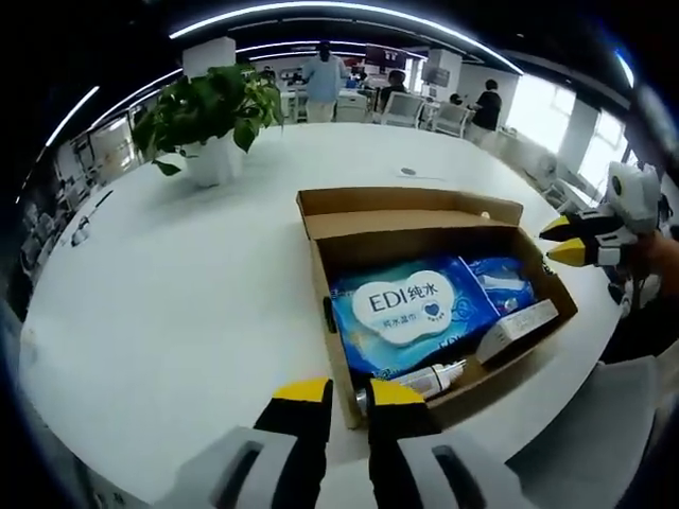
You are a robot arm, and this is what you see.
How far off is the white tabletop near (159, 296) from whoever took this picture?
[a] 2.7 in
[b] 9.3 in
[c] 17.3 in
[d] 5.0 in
b

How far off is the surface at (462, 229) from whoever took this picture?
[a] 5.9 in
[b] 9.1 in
b

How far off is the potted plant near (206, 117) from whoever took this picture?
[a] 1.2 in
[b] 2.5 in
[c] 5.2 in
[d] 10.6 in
d

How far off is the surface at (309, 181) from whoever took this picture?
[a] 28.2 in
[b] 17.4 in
b

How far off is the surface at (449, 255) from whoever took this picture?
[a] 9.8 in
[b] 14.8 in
a

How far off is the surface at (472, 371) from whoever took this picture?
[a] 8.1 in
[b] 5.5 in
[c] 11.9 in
a

